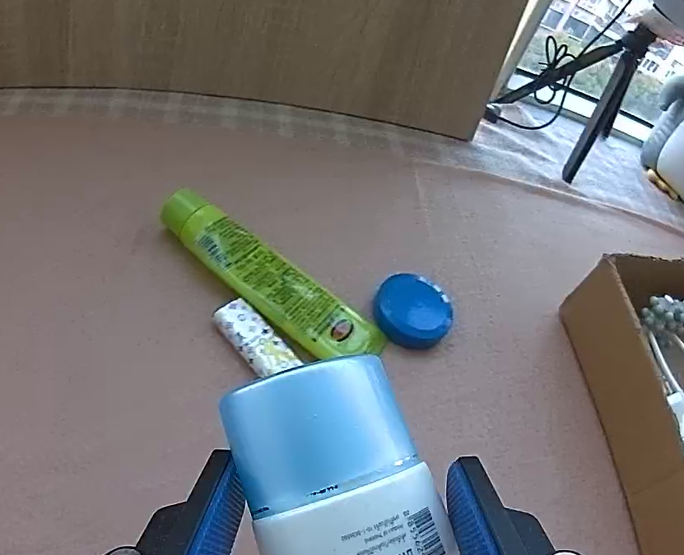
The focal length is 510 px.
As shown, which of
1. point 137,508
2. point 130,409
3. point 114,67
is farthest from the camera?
point 114,67

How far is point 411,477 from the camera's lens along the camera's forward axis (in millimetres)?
96

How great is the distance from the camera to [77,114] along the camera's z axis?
0.358m

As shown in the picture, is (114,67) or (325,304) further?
(114,67)

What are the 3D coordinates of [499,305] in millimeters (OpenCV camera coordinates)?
(109, 18, 341)

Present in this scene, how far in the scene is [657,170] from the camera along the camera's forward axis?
0.566m

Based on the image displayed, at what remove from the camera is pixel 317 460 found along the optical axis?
0.310ft

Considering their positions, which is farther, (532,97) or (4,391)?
(532,97)

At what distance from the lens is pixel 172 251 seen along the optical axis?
0.973ft

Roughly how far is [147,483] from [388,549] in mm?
163

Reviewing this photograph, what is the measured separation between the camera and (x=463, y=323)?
0.321 metres

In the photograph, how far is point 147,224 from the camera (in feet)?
1.000

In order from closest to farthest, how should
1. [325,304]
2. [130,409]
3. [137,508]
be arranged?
1. [137,508]
2. [130,409]
3. [325,304]

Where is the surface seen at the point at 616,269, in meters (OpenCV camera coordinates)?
(0.179, -0.009, 0.298)

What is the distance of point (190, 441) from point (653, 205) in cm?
56.6

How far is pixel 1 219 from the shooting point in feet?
0.910

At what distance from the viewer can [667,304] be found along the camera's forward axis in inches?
12.55

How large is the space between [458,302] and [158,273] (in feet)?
0.632

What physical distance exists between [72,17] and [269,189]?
234 millimetres

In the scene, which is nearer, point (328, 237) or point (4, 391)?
point (4, 391)

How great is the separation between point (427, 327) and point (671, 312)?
0.193 meters

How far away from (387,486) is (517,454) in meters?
0.209

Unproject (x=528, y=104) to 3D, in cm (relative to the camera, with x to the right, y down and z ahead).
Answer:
(22.1, -21.2, 55.8)
